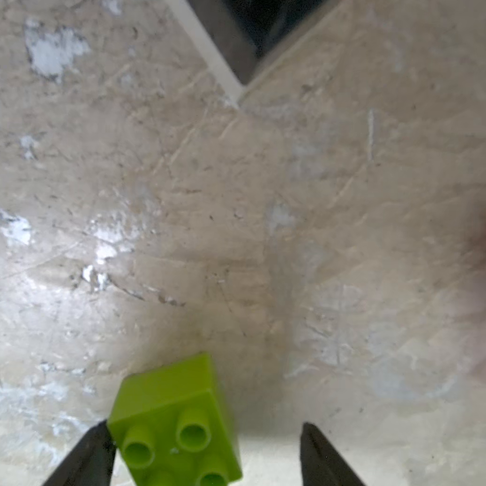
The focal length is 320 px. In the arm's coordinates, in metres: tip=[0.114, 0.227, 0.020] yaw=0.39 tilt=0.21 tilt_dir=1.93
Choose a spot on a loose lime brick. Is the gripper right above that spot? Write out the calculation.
Loose lime brick: pixel (176, 431)
Spot straight below the gripper: (202, 444)
Offset right in the image ≈ -0.008 m
Offset up in the image ≈ 0.011 m
Image right, in the arm's axes = (cos(yaw), sin(yaw)) = (cos(0.39), sin(0.39)) = (0.925, 0.380)
Image up, in the arm's axes = (-sin(yaw), cos(yaw)) = (-0.380, 0.925)
Move = offset right × image right + offset up × image up = -0.008 × (0.925, 0.380) + 0.011 × (-0.380, 0.925) = (-0.012, 0.007) m
Goal = tip + move = (0.114, 0.227) + (-0.012, 0.007) = (0.102, 0.234) m
Distance to move = √((-0.012)² + 0.007²) = 0.014 m
Lined up (within 0.02 m)? 0.014 < 0.02, so yes
